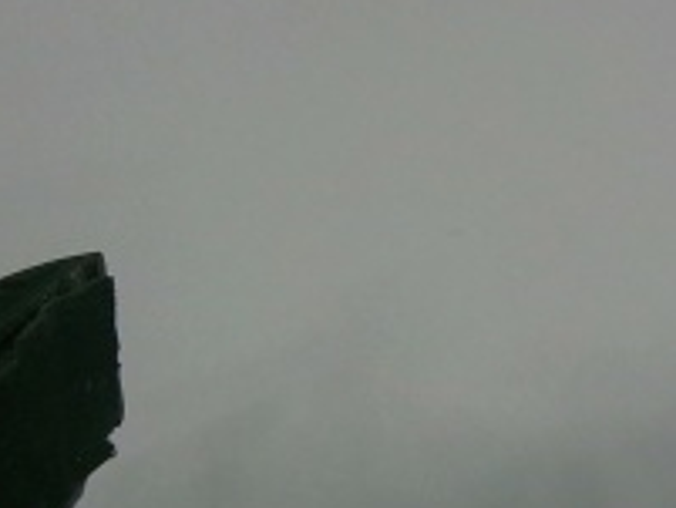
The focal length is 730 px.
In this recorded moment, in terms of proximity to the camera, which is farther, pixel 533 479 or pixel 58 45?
pixel 58 45

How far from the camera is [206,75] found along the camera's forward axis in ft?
0.92

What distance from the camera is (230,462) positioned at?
16.8 cm

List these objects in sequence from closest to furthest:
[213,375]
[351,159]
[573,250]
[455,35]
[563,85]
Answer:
[213,375] < [573,250] < [351,159] < [563,85] < [455,35]

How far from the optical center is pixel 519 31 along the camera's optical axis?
29.4cm

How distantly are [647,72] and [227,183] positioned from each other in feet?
0.54

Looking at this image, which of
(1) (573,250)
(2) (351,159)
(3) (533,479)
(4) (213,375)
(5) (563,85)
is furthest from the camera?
(5) (563,85)

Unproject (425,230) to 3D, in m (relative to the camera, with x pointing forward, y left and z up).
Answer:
(0.216, -0.026, 0.007)

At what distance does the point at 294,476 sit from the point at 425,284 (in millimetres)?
65

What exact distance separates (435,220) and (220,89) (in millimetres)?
104

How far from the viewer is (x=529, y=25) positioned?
29.6 cm

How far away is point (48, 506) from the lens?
0.256ft

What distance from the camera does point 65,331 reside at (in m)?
0.08

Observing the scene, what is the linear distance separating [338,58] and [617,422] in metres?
0.18

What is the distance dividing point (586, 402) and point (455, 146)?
0.10 meters

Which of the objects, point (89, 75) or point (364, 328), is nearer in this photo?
point (364, 328)

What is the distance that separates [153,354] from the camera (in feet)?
0.62

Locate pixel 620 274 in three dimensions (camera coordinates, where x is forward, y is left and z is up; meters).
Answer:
(0.199, -0.080, -0.006)

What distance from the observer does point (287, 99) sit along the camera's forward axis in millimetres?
267

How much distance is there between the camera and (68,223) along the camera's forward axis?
227 millimetres

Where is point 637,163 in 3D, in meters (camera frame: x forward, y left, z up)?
(0.232, -0.099, 0.030)

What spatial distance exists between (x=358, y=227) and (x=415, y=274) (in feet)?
0.08

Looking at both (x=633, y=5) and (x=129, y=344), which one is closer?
(x=129, y=344)
